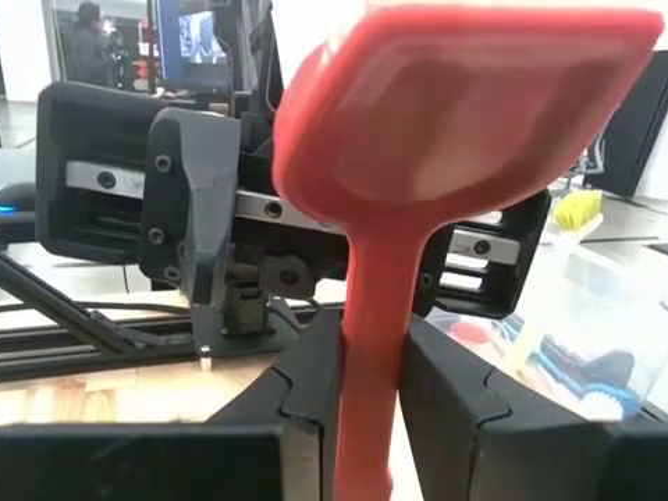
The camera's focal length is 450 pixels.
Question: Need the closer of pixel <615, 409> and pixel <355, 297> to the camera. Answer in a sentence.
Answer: Of pixel <355, 297> and pixel <615, 409>, the one nearer the lens is pixel <355, 297>.

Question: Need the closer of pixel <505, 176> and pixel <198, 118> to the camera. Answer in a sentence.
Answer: Of pixel <198, 118> and pixel <505, 176>, the one nearer the lens is pixel <505, 176>.

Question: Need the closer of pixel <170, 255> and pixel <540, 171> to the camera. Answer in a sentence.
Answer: Of pixel <540, 171> and pixel <170, 255>, the one nearer the lens is pixel <540, 171>.

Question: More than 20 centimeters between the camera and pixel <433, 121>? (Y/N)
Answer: N

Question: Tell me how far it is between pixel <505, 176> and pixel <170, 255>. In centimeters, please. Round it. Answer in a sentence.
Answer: Between pixel <505, 176> and pixel <170, 255>, the distance is 13 centimeters.

